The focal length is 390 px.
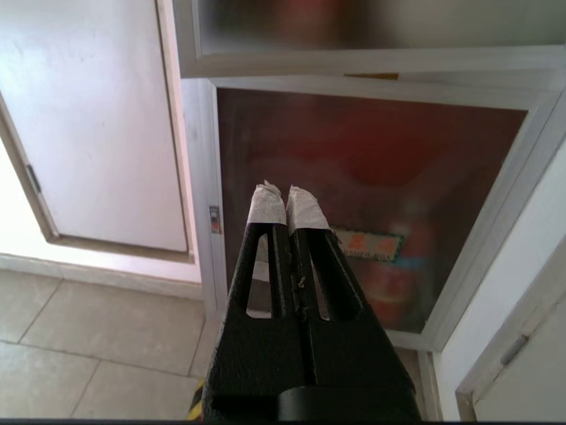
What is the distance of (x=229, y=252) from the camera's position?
989mm

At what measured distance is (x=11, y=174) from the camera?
3.768 ft

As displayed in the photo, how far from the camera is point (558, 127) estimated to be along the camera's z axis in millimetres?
662

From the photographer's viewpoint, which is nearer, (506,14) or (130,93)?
(506,14)

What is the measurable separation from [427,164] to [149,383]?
3.256 ft

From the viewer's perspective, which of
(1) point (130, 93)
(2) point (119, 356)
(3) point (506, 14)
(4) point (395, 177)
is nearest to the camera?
(3) point (506, 14)

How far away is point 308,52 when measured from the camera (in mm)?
551

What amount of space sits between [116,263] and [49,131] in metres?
0.51

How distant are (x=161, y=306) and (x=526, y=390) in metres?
1.08

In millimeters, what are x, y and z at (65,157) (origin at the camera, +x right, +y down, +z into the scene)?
(-660, -166, 1123)

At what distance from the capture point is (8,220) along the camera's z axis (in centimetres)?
128.6

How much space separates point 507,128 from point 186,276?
104.4 centimetres

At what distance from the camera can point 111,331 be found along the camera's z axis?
127.7cm

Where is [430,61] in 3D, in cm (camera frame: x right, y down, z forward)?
(21.2, -22.0, 58.3)

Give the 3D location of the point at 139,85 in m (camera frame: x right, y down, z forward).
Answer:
(-0.364, -0.322, 0.956)

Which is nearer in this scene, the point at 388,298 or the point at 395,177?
the point at 395,177

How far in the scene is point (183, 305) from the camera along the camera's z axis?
1.38m

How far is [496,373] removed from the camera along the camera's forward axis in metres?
0.85

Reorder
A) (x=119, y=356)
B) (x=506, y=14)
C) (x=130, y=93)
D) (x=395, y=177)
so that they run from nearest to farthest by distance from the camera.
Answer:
(x=506, y=14)
(x=395, y=177)
(x=130, y=93)
(x=119, y=356)

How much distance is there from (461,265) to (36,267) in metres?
1.44

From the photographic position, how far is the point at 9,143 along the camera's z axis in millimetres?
1094

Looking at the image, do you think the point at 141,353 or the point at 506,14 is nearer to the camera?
the point at 506,14

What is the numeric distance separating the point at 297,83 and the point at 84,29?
56.8 centimetres
